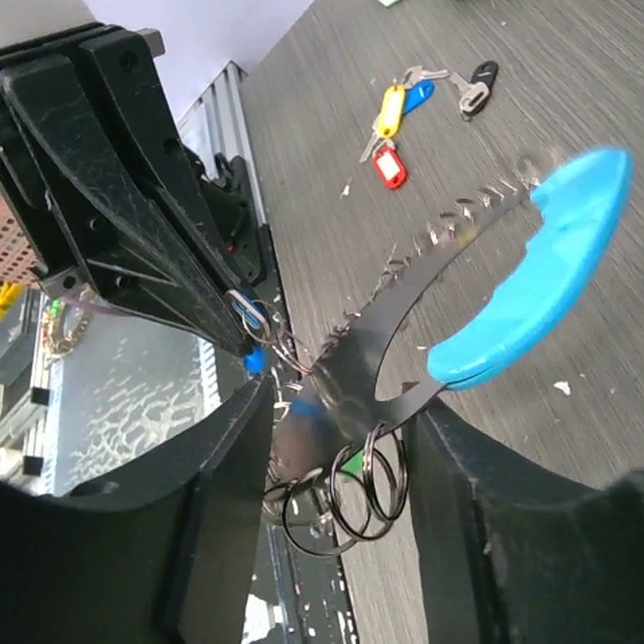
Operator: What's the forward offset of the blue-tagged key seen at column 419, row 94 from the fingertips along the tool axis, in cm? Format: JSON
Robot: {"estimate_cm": 37.6}
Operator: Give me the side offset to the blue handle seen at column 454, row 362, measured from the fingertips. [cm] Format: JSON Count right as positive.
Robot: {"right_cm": 2.8}
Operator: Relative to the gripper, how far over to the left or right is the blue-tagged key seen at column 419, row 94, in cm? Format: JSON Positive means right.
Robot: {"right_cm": 6.8}
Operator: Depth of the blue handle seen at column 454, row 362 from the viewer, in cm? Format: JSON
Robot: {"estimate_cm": 12.5}
